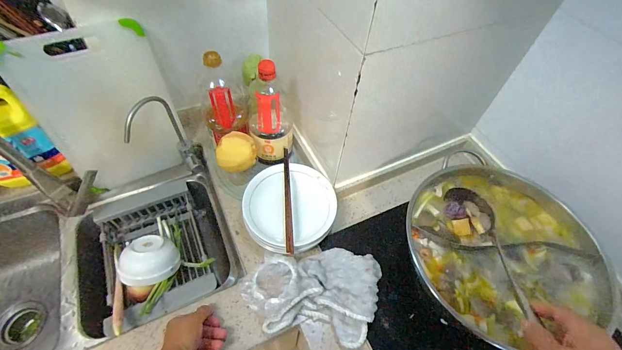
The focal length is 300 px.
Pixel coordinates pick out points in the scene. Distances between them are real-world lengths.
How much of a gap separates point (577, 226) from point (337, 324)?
45.2 centimetres

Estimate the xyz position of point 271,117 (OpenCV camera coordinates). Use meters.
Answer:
(-0.083, -0.124, 0.637)

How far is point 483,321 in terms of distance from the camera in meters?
0.440

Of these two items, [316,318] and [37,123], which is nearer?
[316,318]

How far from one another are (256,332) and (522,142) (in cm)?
69.6

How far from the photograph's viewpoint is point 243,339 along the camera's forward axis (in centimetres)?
53.4

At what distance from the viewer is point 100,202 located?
687 millimetres

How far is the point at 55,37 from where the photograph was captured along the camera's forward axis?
0.624 meters

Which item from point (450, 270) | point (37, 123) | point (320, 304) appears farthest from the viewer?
point (37, 123)

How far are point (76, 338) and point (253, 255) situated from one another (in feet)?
1.133

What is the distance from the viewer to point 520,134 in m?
0.678

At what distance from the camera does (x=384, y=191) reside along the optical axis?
0.736m

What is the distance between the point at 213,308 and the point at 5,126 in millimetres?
513

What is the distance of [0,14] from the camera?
559mm

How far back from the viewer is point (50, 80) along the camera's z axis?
0.617m

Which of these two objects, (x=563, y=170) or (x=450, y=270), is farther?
(x=563, y=170)

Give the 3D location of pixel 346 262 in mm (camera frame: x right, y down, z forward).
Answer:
(67, 166, 566)

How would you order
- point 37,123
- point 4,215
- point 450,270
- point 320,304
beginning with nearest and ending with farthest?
point 450,270
point 320,304
point 37,123
point 4,215

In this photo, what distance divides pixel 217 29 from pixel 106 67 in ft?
0.837

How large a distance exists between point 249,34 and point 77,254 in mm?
645

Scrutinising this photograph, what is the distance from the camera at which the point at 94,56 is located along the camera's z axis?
619mm

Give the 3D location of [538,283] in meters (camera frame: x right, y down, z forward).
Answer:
(0.366, 0.175, 0.480)

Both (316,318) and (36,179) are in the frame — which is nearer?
(316,318)
